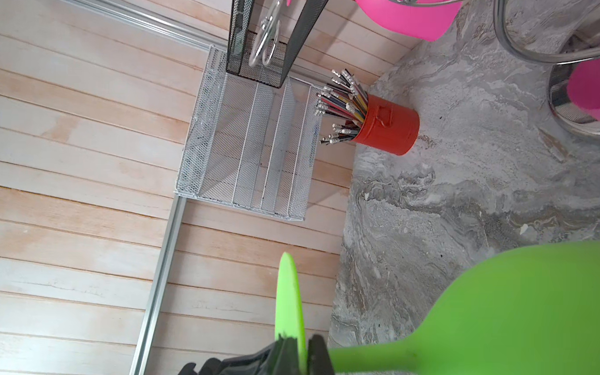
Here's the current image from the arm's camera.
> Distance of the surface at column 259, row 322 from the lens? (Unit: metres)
0.790 m
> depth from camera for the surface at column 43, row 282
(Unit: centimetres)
66.7 cm
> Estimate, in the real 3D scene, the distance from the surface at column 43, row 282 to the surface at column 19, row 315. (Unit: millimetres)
74 mm
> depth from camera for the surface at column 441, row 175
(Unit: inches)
19.1 in
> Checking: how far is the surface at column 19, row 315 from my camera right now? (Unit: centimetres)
64.9 cm
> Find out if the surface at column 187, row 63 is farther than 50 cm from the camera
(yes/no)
Yes
